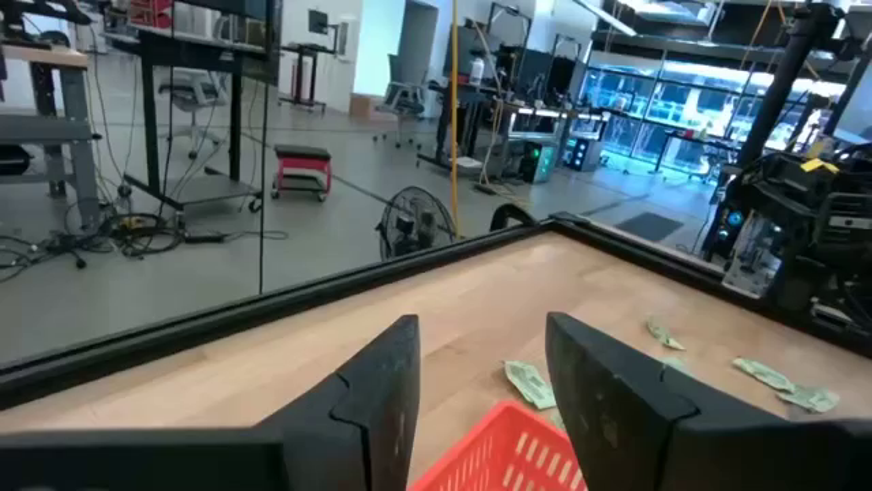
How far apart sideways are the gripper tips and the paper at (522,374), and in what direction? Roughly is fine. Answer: right by 6 centimeters
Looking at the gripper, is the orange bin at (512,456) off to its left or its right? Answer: right
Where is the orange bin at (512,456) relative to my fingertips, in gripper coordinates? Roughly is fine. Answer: right by 3 centimeters, down by 15 centimeters, forward by 11 centimeters
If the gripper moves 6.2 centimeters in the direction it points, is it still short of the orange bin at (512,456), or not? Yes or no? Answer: yes
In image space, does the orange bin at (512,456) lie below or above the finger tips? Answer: below
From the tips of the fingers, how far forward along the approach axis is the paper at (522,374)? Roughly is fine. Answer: 23 centimeters
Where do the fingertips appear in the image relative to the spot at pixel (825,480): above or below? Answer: above
